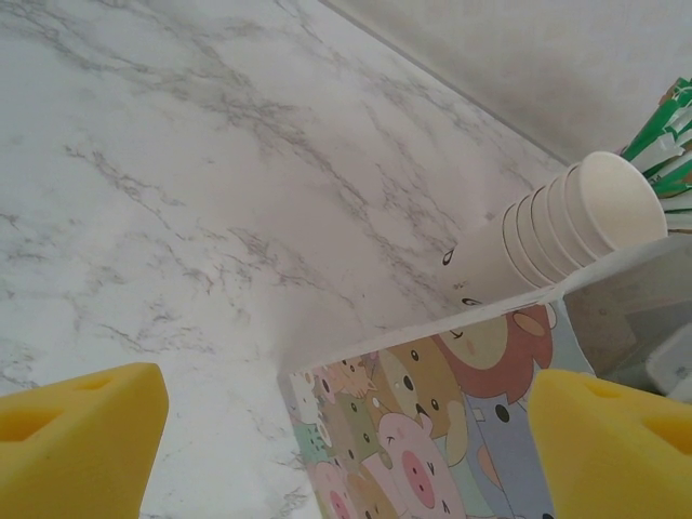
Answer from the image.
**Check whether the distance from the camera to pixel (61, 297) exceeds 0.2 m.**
yes

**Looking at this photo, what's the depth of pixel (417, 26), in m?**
0.54 m

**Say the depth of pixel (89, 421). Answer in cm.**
7 cm

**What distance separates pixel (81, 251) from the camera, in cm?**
31 cm

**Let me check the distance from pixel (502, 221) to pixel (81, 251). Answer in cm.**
34 cm

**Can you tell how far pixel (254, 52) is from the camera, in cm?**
44 cm

